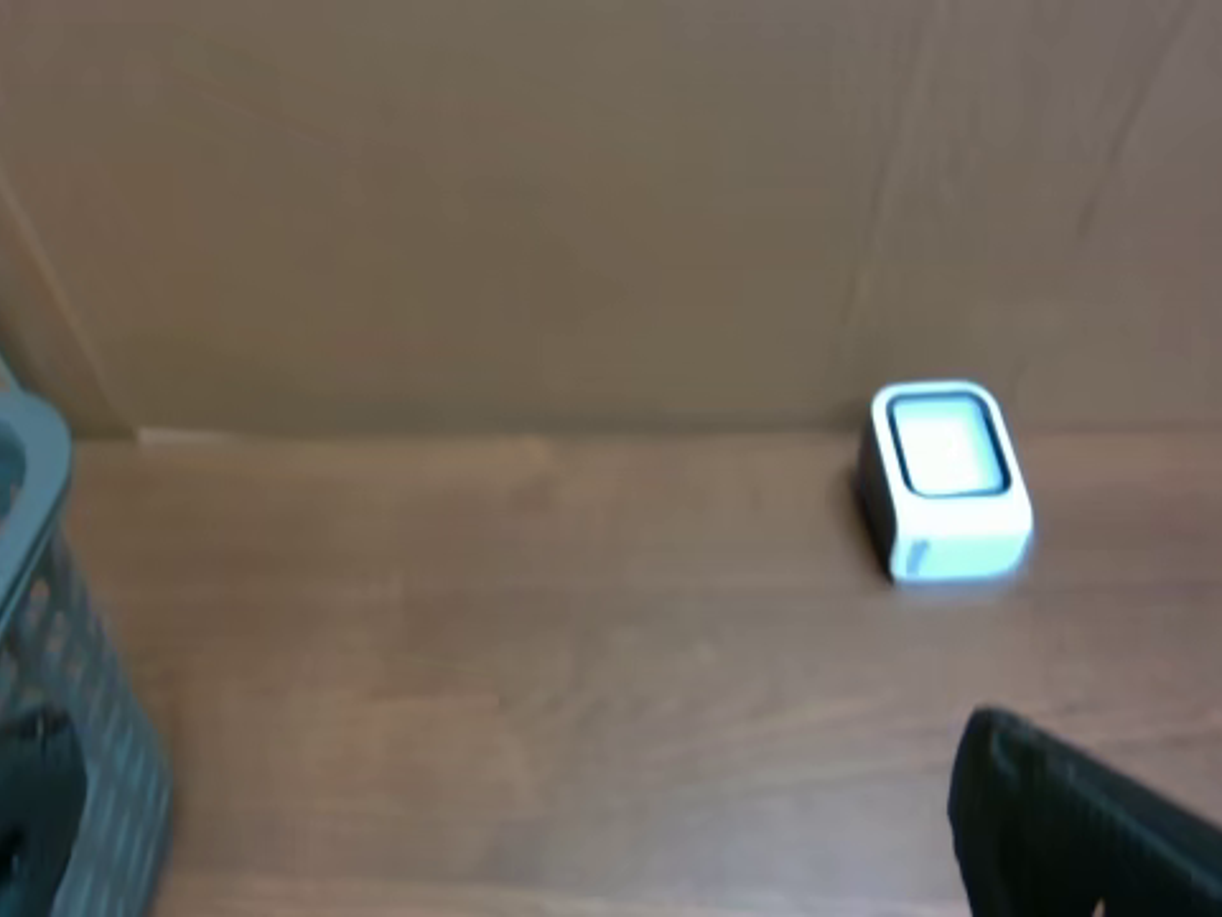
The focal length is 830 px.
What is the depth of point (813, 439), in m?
0.71
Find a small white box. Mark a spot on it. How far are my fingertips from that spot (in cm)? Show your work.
Where the fingertips would meet: pixel (493, 753), depth ≈ 9.5 cm
Small white box: pixel (938, 469), depth ≈ 57.0 cm
Forward = object depth - fingertip depth = 57.0 - 9.5 = 47.5 cm
Right of the fingertips ≈ 30.3 cm
Down from the fingertips ≈ -2.7 cm
Distance = √(forward² + right² + down²) = √(47.5² + 30.3² + (-2.7)²) = 56.4 cm
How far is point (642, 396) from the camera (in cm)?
71.9
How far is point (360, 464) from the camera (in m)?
0.73
